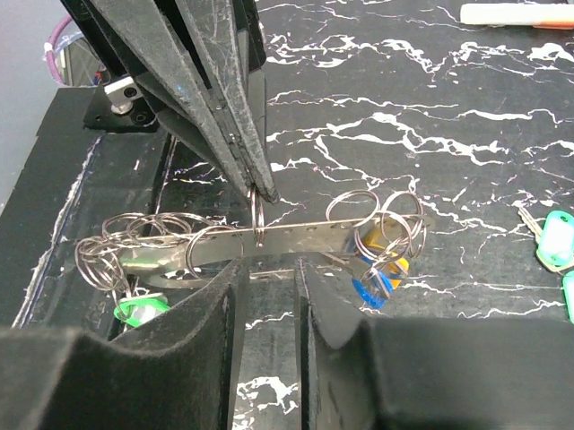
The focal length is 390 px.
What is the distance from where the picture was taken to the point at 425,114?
13.74 inches

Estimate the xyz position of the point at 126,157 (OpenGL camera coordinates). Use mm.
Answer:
(-142, 51, -343)

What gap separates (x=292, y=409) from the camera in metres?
0.231

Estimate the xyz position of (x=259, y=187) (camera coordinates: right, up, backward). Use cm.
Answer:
(-1.0, 1.0, -14.4)

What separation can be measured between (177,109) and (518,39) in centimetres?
39.7

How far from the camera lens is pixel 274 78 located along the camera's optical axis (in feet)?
1.255

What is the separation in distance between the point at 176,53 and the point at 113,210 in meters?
0.218

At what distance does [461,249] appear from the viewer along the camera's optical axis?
0.280 m

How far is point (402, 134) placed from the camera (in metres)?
0.338

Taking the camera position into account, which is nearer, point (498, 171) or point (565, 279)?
point (565, 279)

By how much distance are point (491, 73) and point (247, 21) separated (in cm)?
30.1

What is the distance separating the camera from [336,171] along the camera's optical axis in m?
0.321

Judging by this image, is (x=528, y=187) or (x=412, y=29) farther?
(x=412, y=29)

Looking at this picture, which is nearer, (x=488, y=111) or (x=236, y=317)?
(x=236, y=317)

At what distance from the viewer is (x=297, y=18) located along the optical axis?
1.415ft

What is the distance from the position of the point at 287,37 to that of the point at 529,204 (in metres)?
0.286

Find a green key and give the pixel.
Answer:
(136, 311)

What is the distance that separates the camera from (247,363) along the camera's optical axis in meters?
0.246
